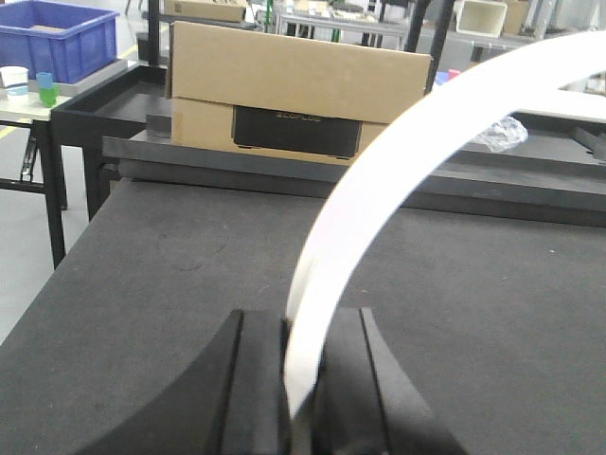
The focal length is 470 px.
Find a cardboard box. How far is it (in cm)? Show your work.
Pixel: (259, 94)
Edges: (287, 158), (302, 38)
Size in pixels = √((302 − 287)² + (158 − 38)²) = 121 px
True size ≈ 22.4 cm
Distance from the camera = focal length × true size / size in pixels = 470 × 22.4 / 121 = 87.0 cm
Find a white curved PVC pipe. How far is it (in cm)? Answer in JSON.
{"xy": [436, 127], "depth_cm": 8.8}
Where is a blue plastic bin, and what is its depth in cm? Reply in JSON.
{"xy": [70, 52], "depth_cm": 138.6}
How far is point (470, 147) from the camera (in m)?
1.512
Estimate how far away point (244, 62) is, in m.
0.857
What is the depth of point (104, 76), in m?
1.630
